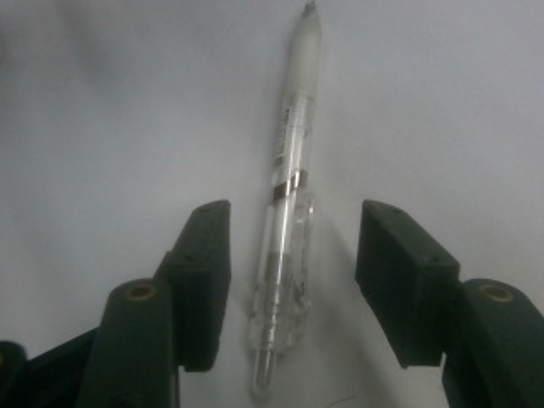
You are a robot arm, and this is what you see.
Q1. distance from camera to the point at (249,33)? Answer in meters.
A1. Close to 0.158m.

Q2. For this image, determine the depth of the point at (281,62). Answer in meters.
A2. It's 0.151m away.

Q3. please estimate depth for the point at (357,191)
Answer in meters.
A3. The point at (357,191) sits about 0.129m away.

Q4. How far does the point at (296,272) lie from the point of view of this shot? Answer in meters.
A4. The point at (296,272) sits about 0.111m away.

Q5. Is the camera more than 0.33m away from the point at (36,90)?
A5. no

